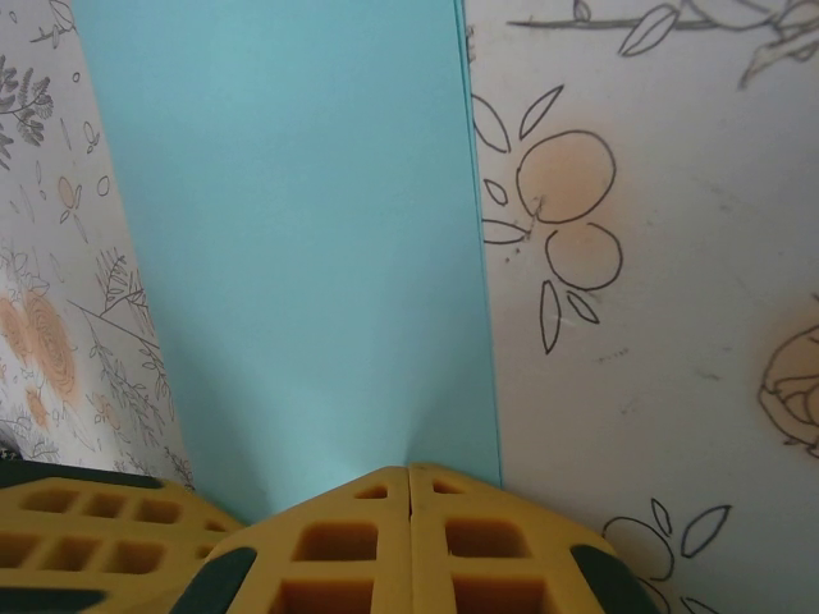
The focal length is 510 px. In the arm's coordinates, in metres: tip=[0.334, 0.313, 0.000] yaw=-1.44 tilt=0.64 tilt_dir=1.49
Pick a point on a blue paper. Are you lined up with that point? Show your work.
Blue paper: pixel (288, 137)
Where the gripper would land if lowered vertically: (414, 489)
Gap right in the picture ≈ -0.025 m
Gap up in the picture ≈ 0.062 m
Picture right, in the arm's axes = (cos(yaw), sin(yaw)) = (cos(-1.44), sin(-1.44)) = (0.130, -0.991)
Picture up, in the arm's axes = (-sin(yaw), cos(yaw)) = (0.991, 0.130)
Move = gap right * picture right + gap up * picture up = -0.025 * (0.130, -0.991) + 0.062 * (0.991, 0.130) = (0.058, 0.033) m
New position = tip + move = (0.334, 0.313) + (0.058, 0.033) = (0.392, 0.346) m
Length of the move = sqrt(0.058^2 + 0.033^2) = 0.067 m
Lined up (within 0.02 m)? 0.067 >= 0.02, so no
